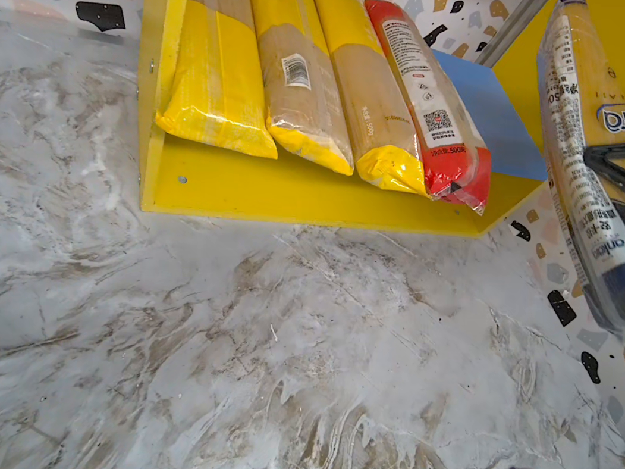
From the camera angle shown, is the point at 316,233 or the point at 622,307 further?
the point at 316,233

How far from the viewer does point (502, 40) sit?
770 mm

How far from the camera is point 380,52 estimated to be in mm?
443

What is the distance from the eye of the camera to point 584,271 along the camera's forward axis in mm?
303

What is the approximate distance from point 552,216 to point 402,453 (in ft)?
1.699

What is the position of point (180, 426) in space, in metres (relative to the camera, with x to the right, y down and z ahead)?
(-0.113, 0.154, 0.330)

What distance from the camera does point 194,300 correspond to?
397 mm

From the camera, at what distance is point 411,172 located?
0.378 meters

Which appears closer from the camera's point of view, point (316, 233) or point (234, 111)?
point (234, 111)

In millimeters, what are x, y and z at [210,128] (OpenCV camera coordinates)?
(-76, -71, 305)

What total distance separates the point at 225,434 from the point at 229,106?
25.6cm

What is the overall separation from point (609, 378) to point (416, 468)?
43.4 cm

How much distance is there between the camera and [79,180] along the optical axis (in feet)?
1.365

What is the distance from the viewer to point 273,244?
1.559 feet

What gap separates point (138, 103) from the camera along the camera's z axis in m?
0.499

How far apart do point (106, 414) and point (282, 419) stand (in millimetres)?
152

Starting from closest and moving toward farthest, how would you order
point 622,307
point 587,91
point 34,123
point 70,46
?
point 622,307
point 587,91
point 34,123
point 70,46

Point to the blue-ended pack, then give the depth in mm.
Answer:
[572,100], 336 mm
